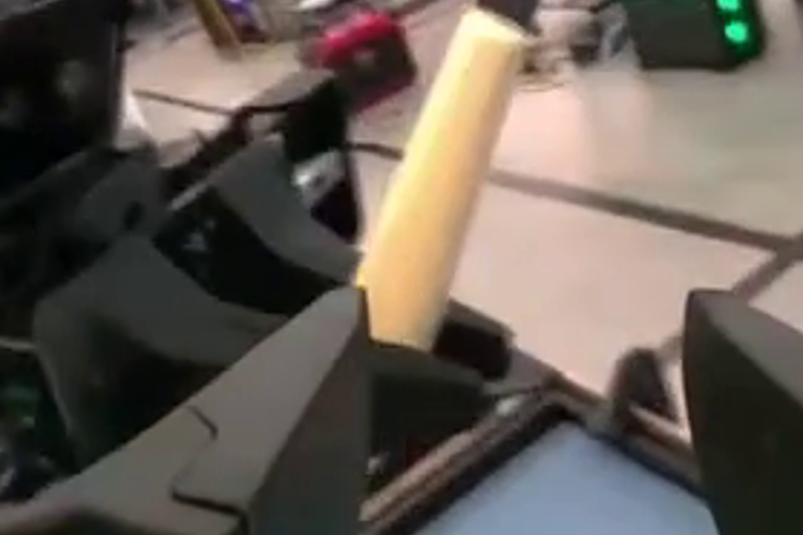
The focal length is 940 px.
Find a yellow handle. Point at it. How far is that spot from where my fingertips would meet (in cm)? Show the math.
Where the fingertips would meet: pixel (535, 347), depth ≈ 10.9 cm
Yellow handle: pixel (421, 228), depth ≈ 17.0 cm
Forward = object depth - fingertip depth = 17.0 - 10.9 = 6.1 cm
Right of the fingertips ≈ -1.5 cm
Down from the fingertips ≈ -1.1 cm
Distance = √(forward² + right² + down²) = √(6.1² + (-1.5)² + (-1.1)²) = 6.4 cm
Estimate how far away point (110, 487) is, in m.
0.062
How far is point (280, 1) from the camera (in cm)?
542.5
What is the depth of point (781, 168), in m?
2.742
